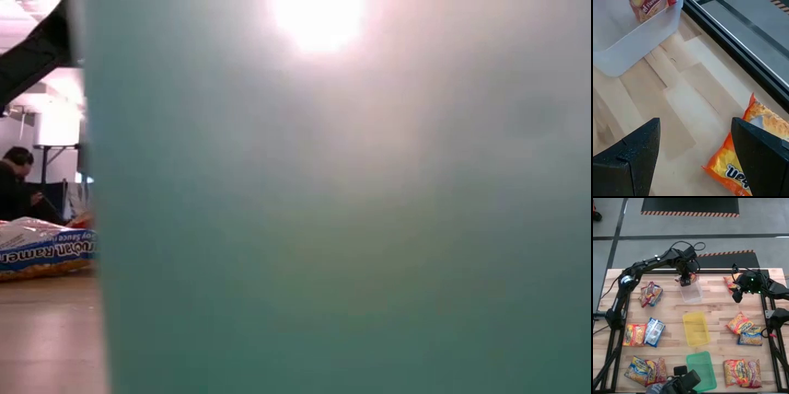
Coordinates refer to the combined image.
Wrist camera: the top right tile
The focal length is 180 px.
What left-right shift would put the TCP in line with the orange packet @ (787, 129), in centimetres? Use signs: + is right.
+10.9

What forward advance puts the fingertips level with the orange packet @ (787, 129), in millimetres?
83

